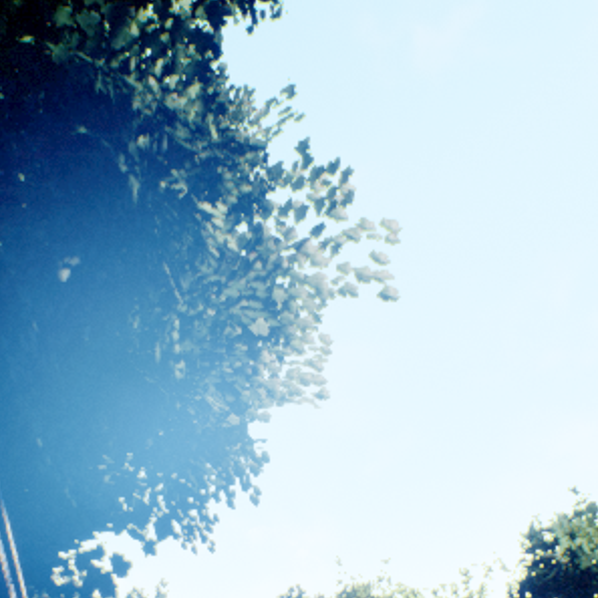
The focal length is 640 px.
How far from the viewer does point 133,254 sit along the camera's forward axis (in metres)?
9.19

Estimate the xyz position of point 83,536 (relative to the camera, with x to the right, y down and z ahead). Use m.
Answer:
(-6.18, 6.74, 17.03)

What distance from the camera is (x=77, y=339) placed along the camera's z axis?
1334 cm

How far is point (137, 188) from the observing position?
877 cm

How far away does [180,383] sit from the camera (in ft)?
33.2

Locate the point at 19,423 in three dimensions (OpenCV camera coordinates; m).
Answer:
(-6.03, 2.67, 13.17)

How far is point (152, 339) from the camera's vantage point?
9972mm

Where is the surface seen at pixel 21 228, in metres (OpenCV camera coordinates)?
(-5.02, -1.19, 11.72)

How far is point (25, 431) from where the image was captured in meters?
12.6

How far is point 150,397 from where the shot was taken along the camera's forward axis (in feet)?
33.9

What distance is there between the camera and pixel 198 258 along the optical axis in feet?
30.8

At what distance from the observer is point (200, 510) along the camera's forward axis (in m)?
17.9
